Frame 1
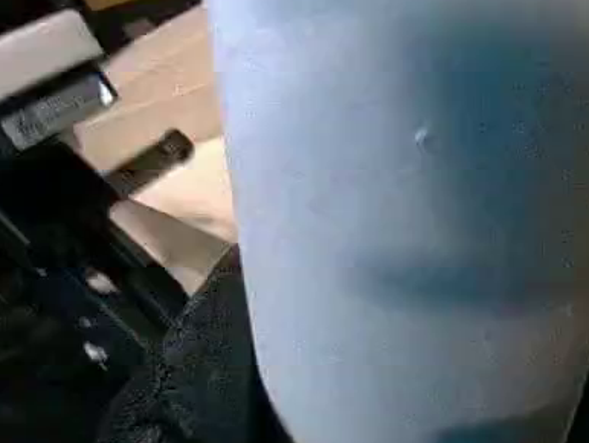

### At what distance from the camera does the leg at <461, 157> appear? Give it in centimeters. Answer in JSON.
{"answer_cm": 4.8}

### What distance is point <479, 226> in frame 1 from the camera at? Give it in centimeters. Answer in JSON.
{"answer_cm": 5.1}

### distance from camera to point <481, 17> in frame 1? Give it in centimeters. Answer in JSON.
{"answer_cm": 4.2}

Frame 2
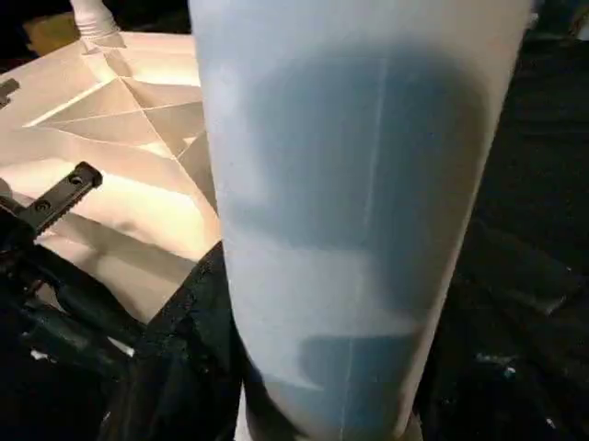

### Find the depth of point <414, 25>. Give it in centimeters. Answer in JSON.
{"answer_cm": 3.9}

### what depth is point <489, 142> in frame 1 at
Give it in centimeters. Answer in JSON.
{"answer_cm": 4.7}

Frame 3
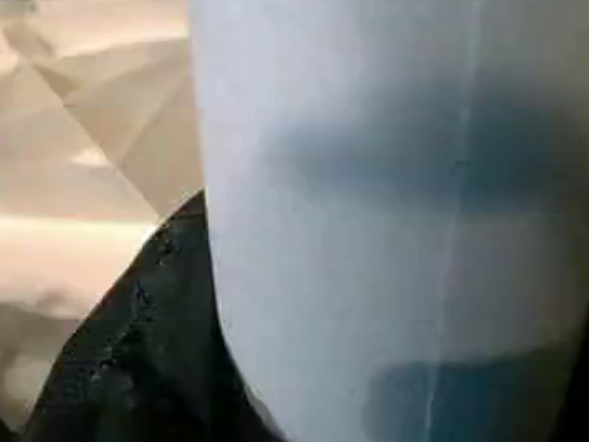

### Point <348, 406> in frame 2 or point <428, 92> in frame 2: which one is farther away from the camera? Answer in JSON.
{"answer": "point <348, 406> in frame 2"}

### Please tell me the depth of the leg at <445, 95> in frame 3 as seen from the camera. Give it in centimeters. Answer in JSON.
{"answer_cm": 4.7}

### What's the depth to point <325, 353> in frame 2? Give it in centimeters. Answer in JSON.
{"answer_cm": 6.3}

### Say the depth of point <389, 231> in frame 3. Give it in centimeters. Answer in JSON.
{"answer_cm": 5.3}

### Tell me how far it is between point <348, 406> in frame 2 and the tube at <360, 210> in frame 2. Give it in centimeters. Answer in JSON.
{"answer_cm": 4.2}

